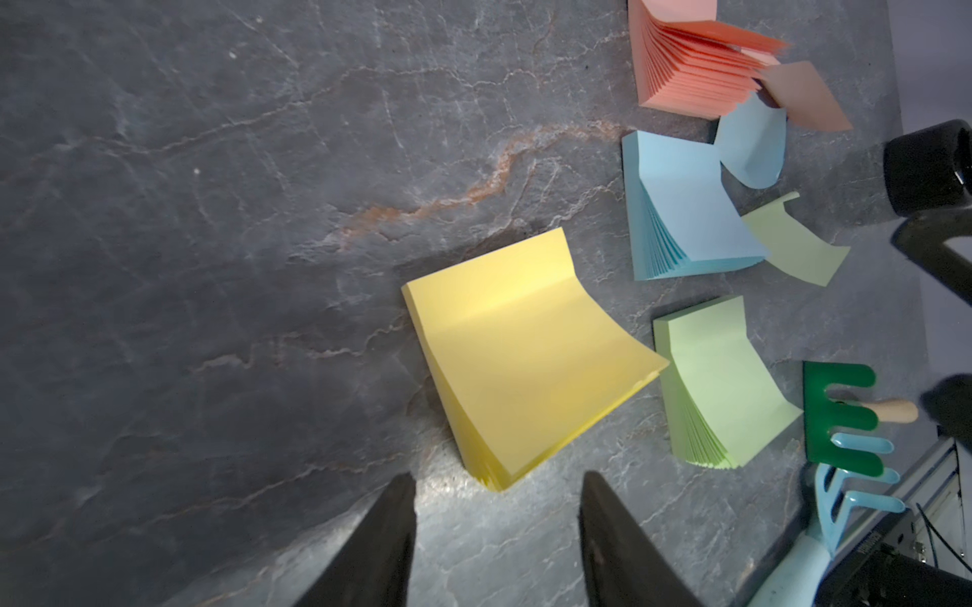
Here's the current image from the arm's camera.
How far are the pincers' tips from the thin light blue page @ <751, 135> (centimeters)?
30.0 cm

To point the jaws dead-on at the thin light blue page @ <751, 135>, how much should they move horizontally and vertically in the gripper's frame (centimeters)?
19.4 cm to the right and 7.5 cm up

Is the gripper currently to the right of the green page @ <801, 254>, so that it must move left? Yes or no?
no

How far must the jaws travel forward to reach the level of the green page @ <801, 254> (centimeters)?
20.2 cm

